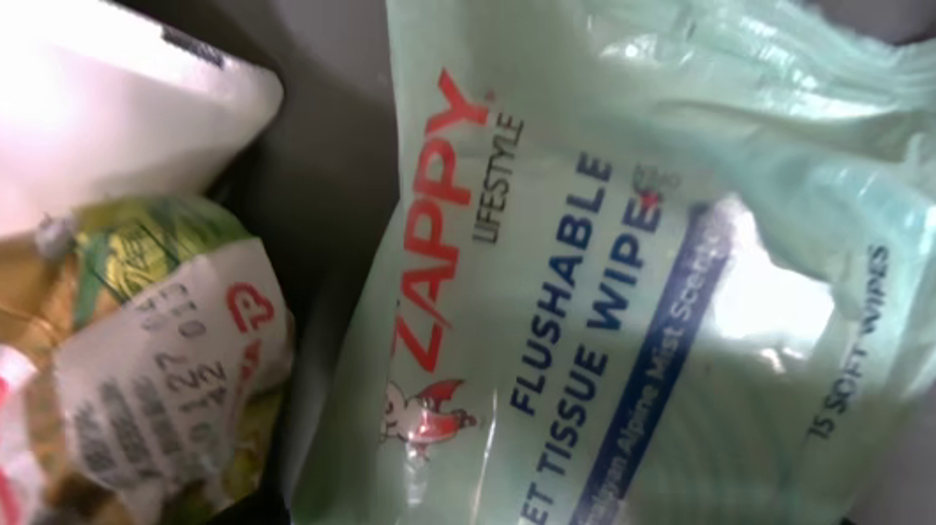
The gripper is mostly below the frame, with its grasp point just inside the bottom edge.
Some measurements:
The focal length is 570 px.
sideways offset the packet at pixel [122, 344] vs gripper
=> 1.6 in to the left.
